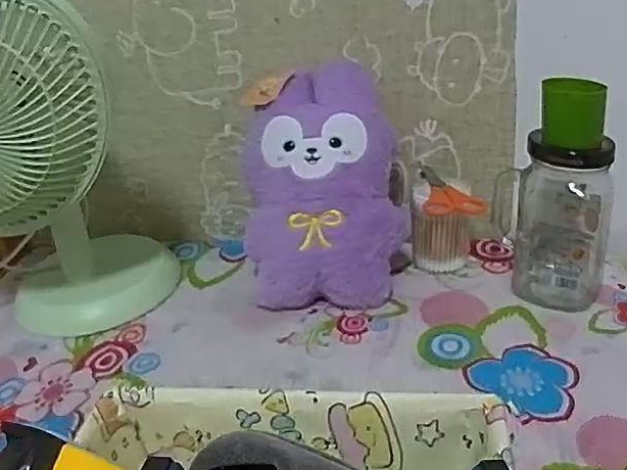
Q1. To grab the green lid at (571,104) from the side while staying clear of the purple plush at (327,229), approach from its right or left side, camera's view?
A1. right

Q2. To put the green lid at (571,104) at the image centre by turning the camera, should the camera turn left or right?
A2. right

Q3. Which would take more copies to span the length of a table: the green lid at (571,104) or the purple plush at (327,229)?
A3. the green lid

Q4. If the image is revealed gradually from the bottom up, which of the purple plush at (327,229) or the green lid at (571,104) appears first?
A4. the purple plush

Q5. If a short strip of tape had to go all the way around its width, which is it less likely to reach around, the purple plush at (327,229) or the green lid at (571,104)?
A5. the purple plush

